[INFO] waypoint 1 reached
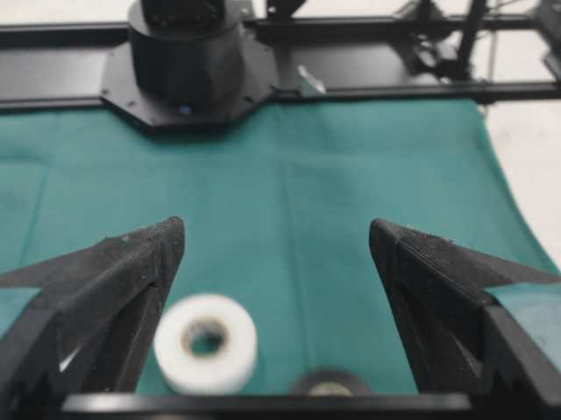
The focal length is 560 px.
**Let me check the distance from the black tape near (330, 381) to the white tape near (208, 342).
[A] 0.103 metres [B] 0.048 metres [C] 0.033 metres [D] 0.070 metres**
[A] 0.103 metres

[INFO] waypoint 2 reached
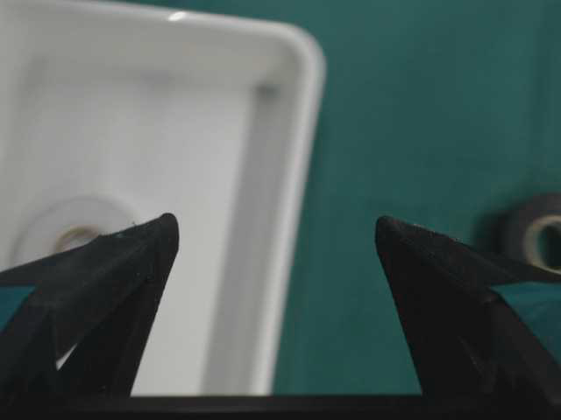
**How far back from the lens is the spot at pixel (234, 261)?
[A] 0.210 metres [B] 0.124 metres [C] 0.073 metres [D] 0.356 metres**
[D] 0.356 metres

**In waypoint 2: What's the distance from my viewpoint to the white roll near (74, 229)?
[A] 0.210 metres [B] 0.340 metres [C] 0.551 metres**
[B] 0.340 metres

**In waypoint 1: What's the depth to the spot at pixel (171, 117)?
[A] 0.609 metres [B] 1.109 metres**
[A] 0.609 metres

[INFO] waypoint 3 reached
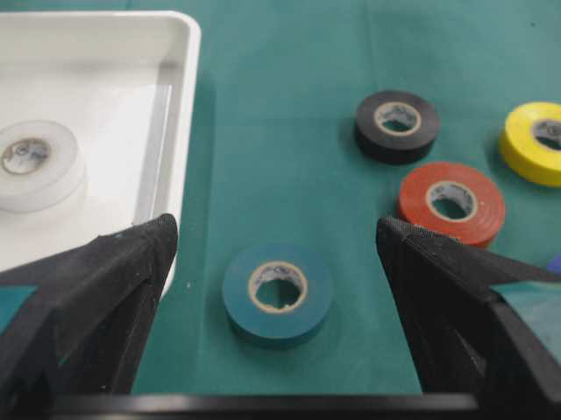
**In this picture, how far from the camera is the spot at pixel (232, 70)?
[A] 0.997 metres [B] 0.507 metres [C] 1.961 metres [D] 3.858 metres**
[B] 0.507 metres

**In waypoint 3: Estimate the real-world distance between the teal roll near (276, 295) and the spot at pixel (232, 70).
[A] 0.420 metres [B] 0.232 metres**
[B] 0.232 metres

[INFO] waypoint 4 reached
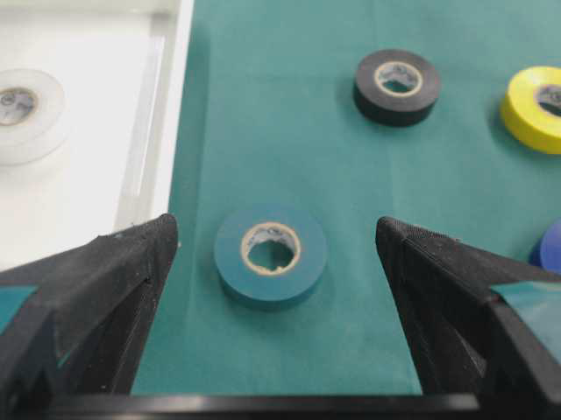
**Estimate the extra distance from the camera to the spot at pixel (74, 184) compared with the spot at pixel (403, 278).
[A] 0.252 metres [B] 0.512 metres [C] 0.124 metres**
[A] 0.252 metres

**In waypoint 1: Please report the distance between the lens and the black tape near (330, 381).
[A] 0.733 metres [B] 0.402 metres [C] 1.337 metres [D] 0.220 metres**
[B] 0.402 metres

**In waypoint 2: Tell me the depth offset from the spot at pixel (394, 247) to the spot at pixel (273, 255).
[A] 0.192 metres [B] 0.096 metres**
[A] 0.192 metres

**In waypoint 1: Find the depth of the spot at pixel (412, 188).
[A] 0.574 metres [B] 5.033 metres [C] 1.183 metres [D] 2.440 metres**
[A] 0.574 metres

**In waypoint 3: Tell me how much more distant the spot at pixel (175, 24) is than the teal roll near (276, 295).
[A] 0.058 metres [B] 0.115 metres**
[B] 0.115 metres

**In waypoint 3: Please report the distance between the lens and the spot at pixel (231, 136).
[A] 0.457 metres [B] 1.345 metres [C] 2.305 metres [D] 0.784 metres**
[A] 0.457 metres

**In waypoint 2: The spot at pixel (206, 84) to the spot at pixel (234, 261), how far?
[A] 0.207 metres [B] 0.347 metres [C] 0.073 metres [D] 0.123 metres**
[D] 0.123 metres

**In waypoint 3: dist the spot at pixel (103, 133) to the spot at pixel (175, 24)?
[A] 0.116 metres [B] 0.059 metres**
[A] 0.116 metres

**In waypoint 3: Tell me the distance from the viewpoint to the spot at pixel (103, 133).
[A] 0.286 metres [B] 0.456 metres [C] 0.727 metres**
[B] 0.456 metres

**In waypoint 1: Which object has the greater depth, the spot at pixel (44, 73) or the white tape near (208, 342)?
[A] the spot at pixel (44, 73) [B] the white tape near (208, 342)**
[A] the spot at pixel (44, 73)

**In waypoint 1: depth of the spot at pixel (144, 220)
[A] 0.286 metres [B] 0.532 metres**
[B] 0.532 metres

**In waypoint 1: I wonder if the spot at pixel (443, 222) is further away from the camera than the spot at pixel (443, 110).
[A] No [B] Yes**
[A] No

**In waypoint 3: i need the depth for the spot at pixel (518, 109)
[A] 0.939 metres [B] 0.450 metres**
[B] 0.450 metres

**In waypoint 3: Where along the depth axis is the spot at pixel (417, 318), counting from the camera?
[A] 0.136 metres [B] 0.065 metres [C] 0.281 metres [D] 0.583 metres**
[A] 0.136 metres

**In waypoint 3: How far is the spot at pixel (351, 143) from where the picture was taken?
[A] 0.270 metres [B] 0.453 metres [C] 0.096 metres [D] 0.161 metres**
[B] 0.453 metres

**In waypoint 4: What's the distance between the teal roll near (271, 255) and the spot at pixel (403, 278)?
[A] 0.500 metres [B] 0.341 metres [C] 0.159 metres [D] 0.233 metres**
[D] 0.233 metres

